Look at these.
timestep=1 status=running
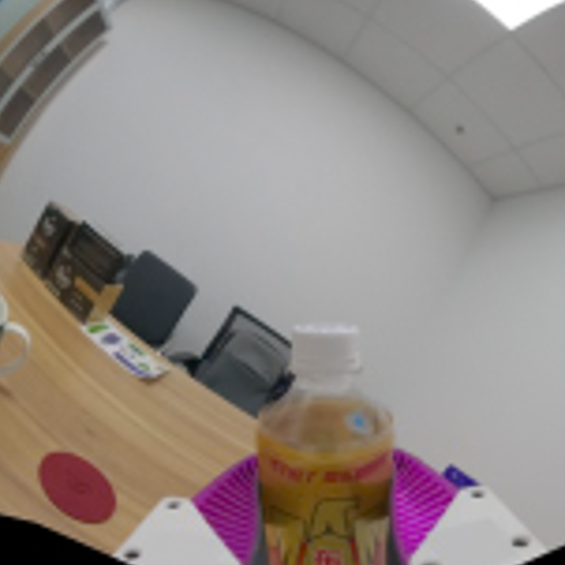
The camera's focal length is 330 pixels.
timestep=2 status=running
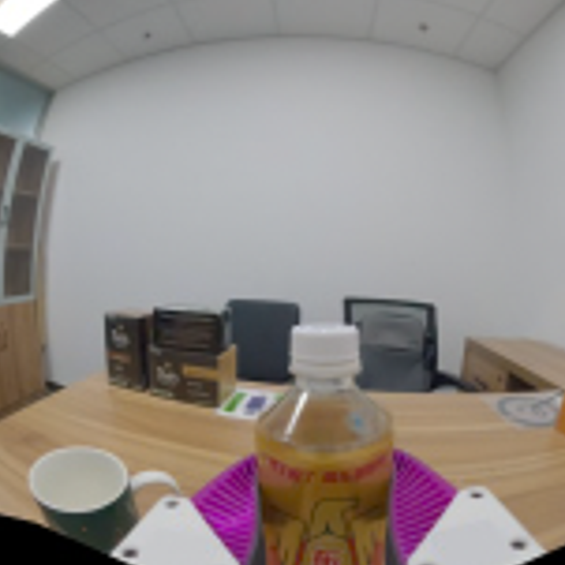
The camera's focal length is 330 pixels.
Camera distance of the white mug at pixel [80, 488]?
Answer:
The white mug at pixel [80, 488] sits about 0.6 ft away.
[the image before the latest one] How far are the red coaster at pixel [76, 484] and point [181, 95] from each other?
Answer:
Around 6.7 ft.
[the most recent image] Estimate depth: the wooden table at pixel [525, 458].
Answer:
I'd estimate 1.1 ft.
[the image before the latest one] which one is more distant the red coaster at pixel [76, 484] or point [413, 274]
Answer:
Probably point [413, 274].
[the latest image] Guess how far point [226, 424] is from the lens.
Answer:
I'd estimate 1.6 ft.
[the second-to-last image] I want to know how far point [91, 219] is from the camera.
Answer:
Looks like 5.4 ft.
